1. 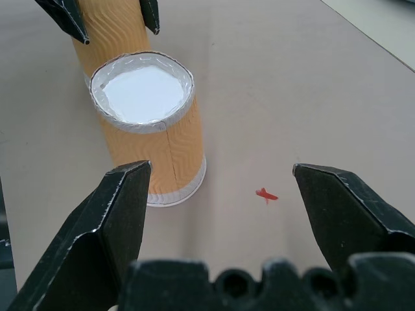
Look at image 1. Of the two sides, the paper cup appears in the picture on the left.
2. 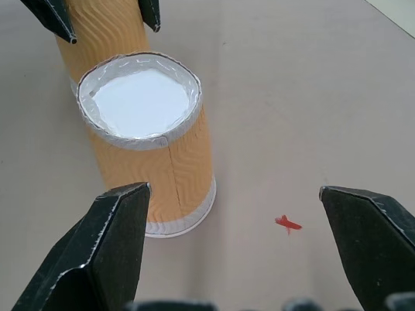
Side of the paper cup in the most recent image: left.
